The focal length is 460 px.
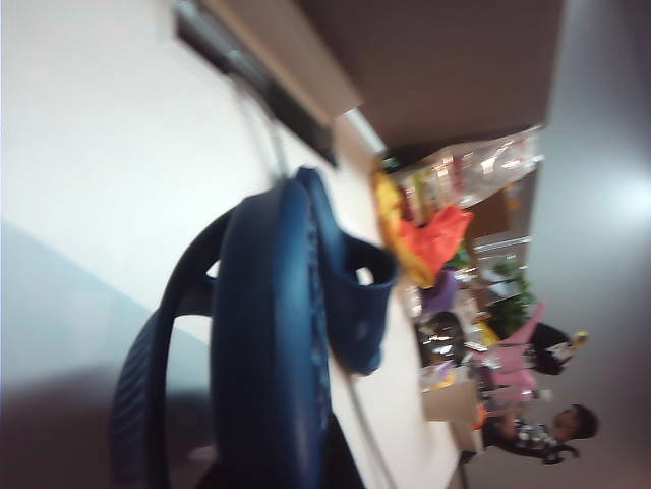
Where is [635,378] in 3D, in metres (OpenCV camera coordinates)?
(2.454, 1.081, 3.777)

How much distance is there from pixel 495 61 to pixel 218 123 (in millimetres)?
469

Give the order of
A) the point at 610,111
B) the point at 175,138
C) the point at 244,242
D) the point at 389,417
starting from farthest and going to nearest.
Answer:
1. the point at 610,111
2. the point at 389,417
3. the point at 175,138
4. the point at 244,242

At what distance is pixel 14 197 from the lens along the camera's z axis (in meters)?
0.21

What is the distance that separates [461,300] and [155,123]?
94.4 cm

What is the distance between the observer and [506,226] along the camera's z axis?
43.10 inches

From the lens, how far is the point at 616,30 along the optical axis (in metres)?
3.54

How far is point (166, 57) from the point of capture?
1.135 feet

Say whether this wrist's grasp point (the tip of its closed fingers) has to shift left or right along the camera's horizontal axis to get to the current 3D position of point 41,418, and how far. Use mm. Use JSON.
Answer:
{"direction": "left", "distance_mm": 120}

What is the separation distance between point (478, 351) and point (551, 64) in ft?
2.45

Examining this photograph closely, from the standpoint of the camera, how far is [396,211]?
892 millimetres

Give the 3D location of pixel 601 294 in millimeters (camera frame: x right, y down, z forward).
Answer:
(2146, 394, 3726)

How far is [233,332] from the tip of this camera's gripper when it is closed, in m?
0.02

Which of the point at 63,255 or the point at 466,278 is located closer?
the point at 63,255

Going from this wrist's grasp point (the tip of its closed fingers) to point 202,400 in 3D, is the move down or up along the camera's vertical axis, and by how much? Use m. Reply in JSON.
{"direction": "down", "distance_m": 0.065}

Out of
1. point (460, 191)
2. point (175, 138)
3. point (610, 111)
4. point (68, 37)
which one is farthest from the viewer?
point (610, 111)

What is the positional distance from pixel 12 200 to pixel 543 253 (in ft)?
13.11

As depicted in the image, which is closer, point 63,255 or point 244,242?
point 244,242

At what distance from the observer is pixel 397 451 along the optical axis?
691mm

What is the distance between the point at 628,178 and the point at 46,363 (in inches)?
165.76

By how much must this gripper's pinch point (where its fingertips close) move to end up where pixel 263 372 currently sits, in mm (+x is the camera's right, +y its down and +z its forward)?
(-5, -12, 0)

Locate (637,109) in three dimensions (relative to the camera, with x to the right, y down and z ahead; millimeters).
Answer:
(2305, -1036, 3523)

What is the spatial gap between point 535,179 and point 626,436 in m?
3.61

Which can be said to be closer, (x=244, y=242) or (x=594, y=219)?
(x=244, y=242)

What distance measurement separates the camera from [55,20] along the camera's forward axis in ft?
0.83

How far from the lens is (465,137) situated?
944mm

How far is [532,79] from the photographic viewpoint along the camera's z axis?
2.453ft
